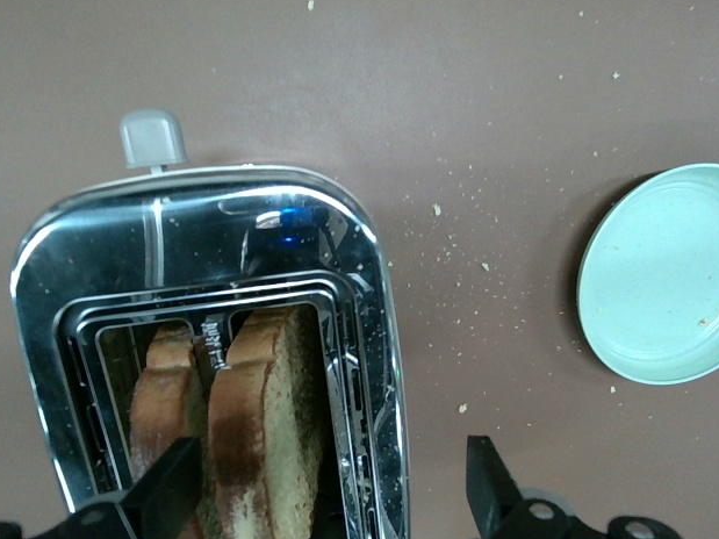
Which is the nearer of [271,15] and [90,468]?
[90,468]

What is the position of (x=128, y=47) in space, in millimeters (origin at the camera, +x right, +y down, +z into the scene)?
(-160, -154, 312)

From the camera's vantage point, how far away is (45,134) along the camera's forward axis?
0.32 m

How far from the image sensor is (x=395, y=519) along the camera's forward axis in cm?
21.4

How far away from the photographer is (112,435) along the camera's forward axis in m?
0.18

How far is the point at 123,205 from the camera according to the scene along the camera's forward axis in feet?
0.54

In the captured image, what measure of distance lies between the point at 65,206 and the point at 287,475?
12.9 cm

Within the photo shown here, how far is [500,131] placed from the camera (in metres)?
0.36

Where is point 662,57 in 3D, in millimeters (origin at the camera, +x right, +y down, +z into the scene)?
(246, -172, 362)

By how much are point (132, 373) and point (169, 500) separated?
79 mm

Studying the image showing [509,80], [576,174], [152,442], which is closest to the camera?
[152,442]

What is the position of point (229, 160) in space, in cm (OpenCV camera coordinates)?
(-9.7, -8.1, 33.7)

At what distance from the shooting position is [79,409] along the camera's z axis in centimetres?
18.0

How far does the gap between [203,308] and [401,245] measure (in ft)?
0.71

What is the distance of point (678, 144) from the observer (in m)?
0.38

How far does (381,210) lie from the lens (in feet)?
1.18

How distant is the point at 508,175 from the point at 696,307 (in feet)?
0.74

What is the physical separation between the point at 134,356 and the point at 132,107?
21.1 cm

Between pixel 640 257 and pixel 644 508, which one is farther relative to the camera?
pixel 644 508

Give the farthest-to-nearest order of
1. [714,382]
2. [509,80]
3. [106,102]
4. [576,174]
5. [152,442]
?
[714,382], [576,174], [509,80], [106,102], [152,442]

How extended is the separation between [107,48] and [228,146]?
10.1 cm

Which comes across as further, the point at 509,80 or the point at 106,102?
the point at 509,80

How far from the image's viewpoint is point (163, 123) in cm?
21.1
